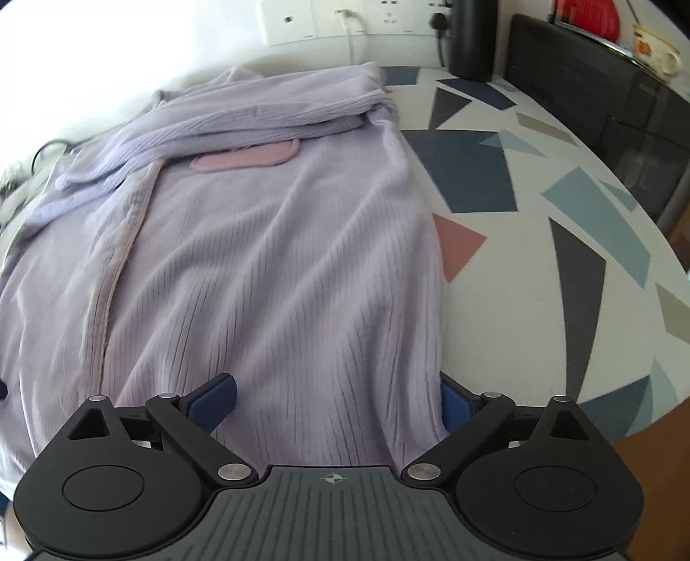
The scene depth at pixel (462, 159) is 26.0 cm.
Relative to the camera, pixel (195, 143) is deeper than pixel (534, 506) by 21.8 cm.
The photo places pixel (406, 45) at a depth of 42.2 cm.
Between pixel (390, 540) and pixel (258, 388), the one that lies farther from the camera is pixel (258, 388).
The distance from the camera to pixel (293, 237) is 19.1 cm.
